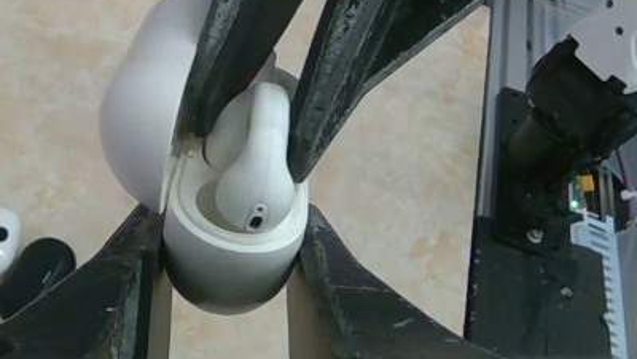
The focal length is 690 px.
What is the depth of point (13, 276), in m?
0.460
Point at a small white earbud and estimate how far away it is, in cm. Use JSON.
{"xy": [257, 189], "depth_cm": 11.1}
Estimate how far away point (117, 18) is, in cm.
67.6
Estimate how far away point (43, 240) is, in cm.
48.3
